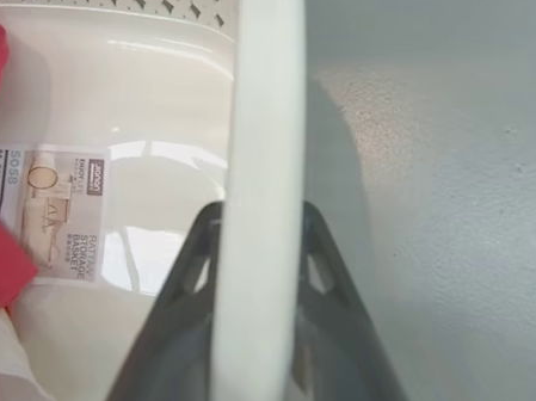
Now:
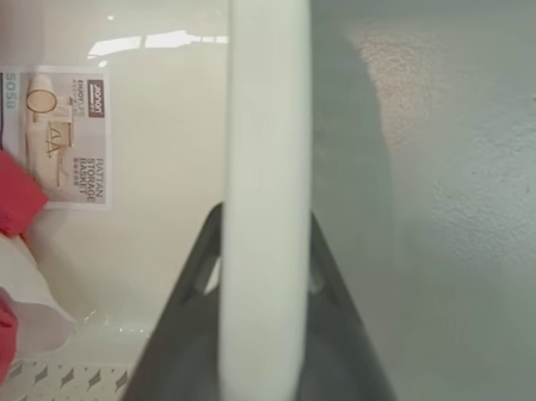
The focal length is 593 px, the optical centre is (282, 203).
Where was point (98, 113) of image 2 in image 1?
[96, 191]
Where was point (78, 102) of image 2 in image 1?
[77, 179]
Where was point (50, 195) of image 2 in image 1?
[40, 268]
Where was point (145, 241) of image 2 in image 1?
[129, 314]
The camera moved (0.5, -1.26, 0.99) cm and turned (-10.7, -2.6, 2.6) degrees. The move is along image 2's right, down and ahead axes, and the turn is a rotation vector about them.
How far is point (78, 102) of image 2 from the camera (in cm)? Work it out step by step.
Match in image 1: (77, 179)
Lens distortion: small
Corrected for the turn = (77, 179) rotated by (10.7, 2.6, -2.6) degrees = (99, 76)
Parallax in y = 76 - 102 = -26 px
Pixels from centre = 76 - 203 = -127 px
Depth = (focal length * move down - pixels from centre * move ahead) / parallax = (593 * (-1.26) - (-127) * 0.99) / (-26) = (-747.18 - (-125.73)) / (-26) = -621.45 / (-26) = 23.9 cm
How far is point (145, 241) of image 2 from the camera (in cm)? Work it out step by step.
Match in image 1: (129, 314)
Lens distortion: small
Corrected for the turn = (129, 314) rotated by (10.7, 2.6, -2.6) degrees = (162, 207)
Parallax in y = 207 - 241 = -34 px
Pixels from centre = 207 - 203 = 4 px
Depth = (focal length * move down - pixels from centre * move ahead) / parallax = (593 * (-1.26) - 4 * 0.99) / (-34) = (-747.18 - 3.96) / (-34) = -751.14 / (-34) = 22.1 cm
